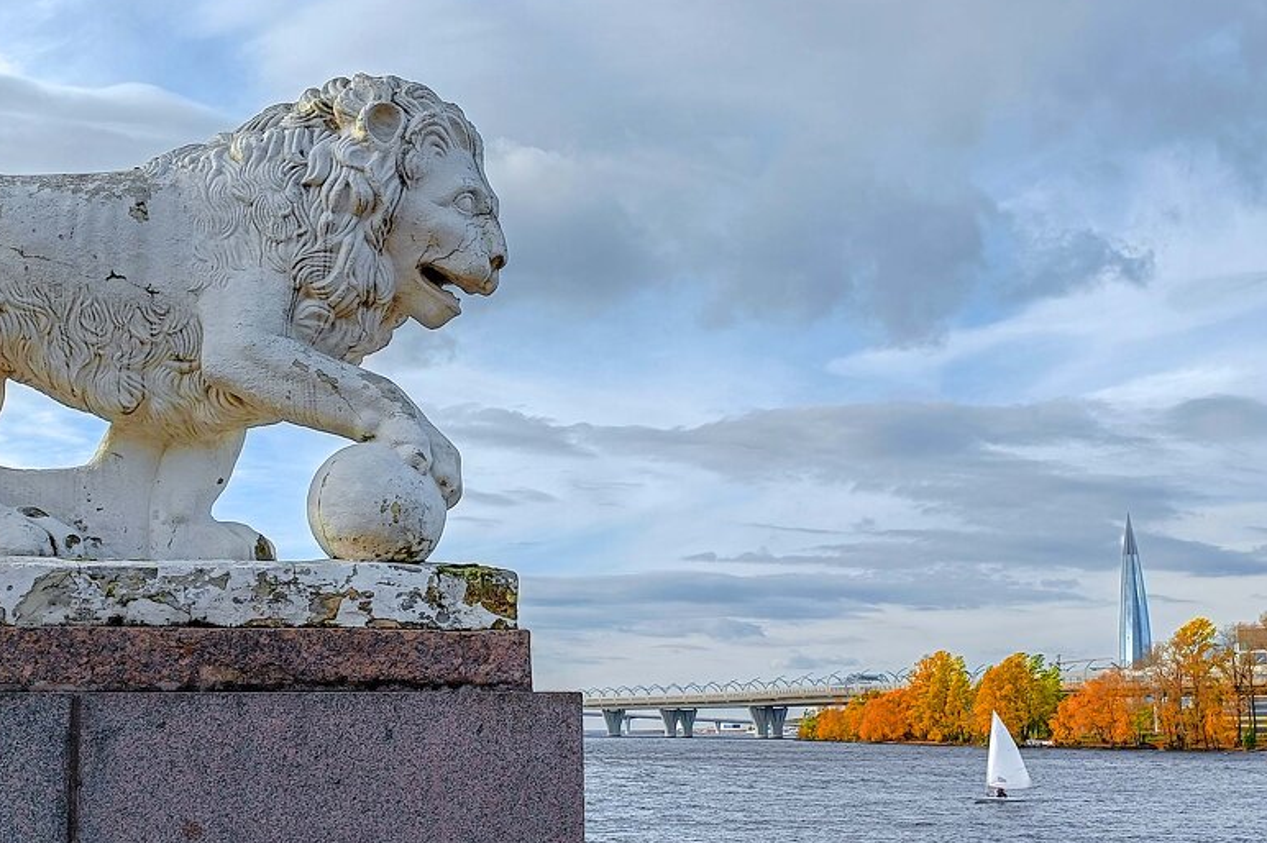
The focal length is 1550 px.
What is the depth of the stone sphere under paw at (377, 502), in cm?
390.2
